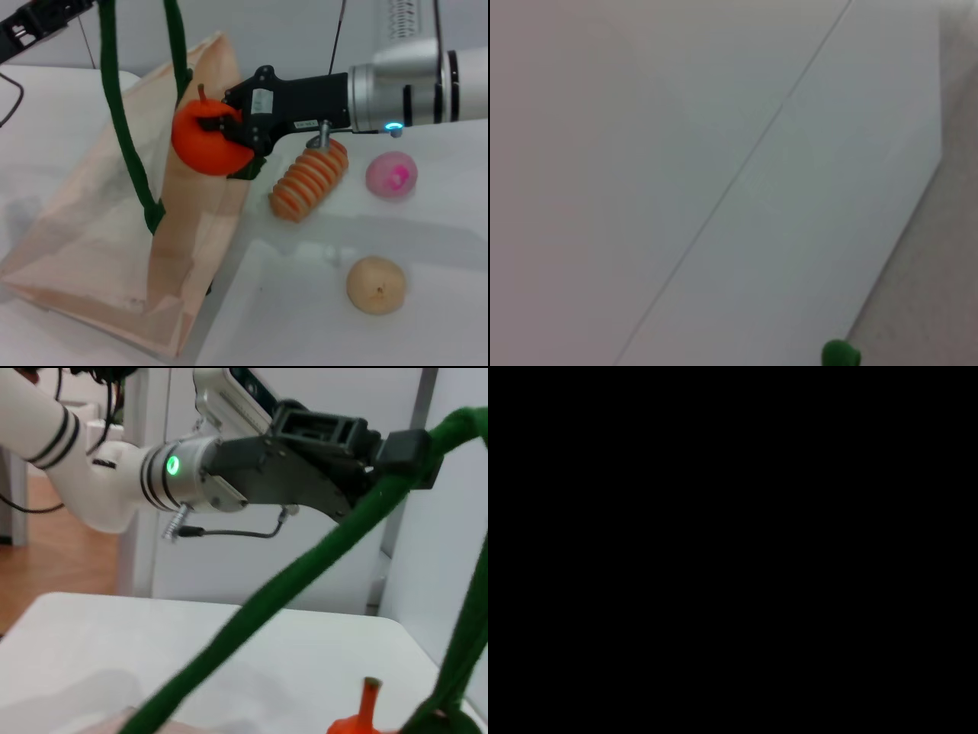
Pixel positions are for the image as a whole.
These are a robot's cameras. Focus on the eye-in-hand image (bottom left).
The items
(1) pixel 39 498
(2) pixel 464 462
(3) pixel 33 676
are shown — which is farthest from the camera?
(1) pixel 39 498

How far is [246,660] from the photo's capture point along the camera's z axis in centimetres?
60.1

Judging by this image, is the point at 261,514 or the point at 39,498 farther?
the point at 39,498

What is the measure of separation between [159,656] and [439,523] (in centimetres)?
45.1

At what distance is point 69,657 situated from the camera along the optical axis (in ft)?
1.823

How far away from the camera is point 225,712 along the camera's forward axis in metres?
0.498

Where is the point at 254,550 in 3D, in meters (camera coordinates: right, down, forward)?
(0.010, -0.002, 0.765)

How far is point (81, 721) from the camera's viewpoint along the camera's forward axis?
457 millimetres

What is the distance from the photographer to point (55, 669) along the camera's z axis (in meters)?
0.528

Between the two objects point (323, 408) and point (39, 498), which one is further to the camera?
point (39, 498)

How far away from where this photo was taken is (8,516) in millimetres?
2606

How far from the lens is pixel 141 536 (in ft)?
2.422

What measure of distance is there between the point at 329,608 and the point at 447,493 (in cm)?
27.7

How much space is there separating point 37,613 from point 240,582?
1.020 ft

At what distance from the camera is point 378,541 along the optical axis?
31.46 inches

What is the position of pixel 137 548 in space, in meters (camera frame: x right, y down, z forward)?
(-0.179, -0.005, 0.744)

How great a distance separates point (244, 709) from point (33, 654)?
0.259 meters

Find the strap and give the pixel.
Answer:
(306, 574)
